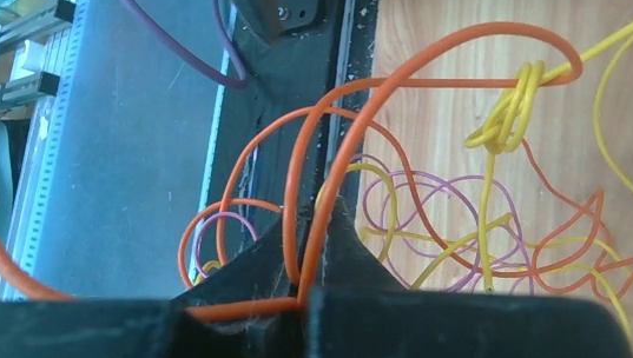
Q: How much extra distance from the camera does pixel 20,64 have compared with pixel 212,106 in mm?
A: It's 343 millimetres farther away.
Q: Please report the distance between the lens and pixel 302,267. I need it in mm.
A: Close to 93 millimetres.
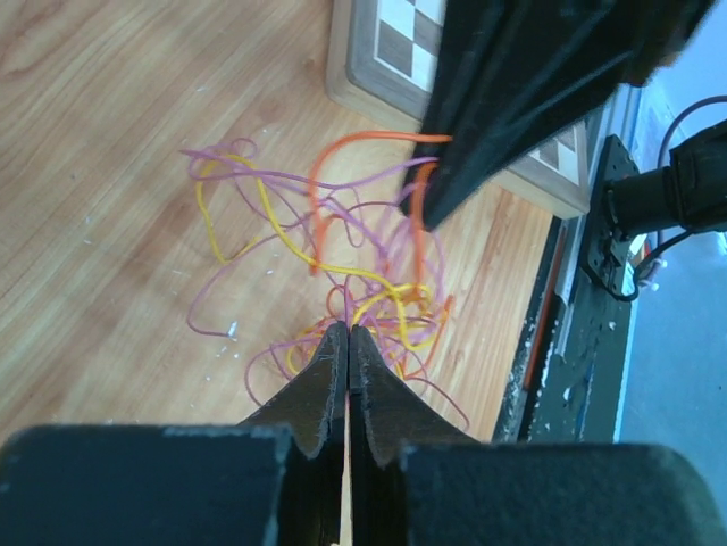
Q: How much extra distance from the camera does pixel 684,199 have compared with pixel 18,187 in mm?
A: It's 262 millimetres farther away.
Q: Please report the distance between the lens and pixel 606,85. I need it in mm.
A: Close to 163 millimetres.
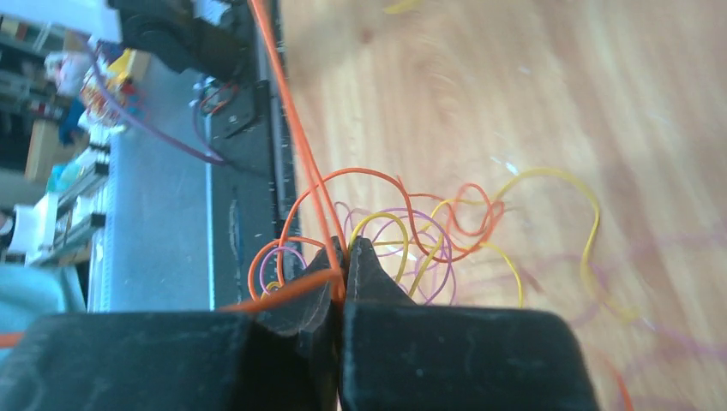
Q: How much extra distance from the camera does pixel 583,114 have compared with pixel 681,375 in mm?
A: It's 44 millimetres farther away.
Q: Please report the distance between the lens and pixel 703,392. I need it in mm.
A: Close to 178 millimetres.
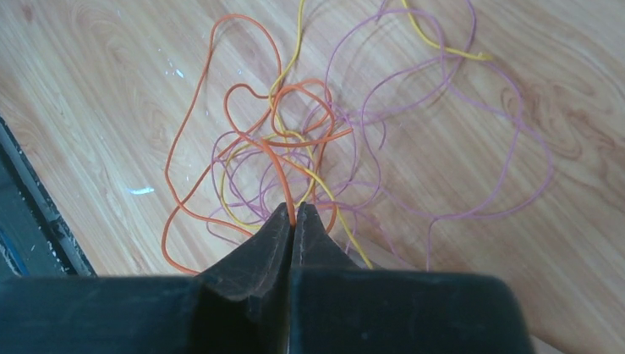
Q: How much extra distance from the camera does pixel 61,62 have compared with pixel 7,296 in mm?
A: It's 290 millimetres farther away.
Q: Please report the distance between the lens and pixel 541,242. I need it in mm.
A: Close to 185 millimetres.
